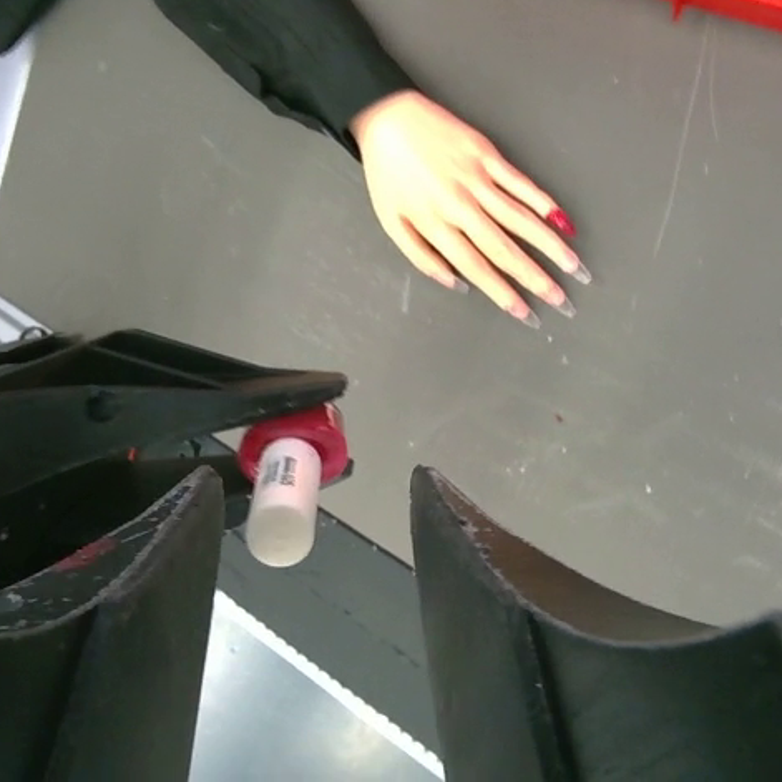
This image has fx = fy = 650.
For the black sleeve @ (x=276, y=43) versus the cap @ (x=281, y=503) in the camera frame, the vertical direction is up.
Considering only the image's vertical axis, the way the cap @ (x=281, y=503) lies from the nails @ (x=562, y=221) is down.
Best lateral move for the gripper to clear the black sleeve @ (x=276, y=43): right.
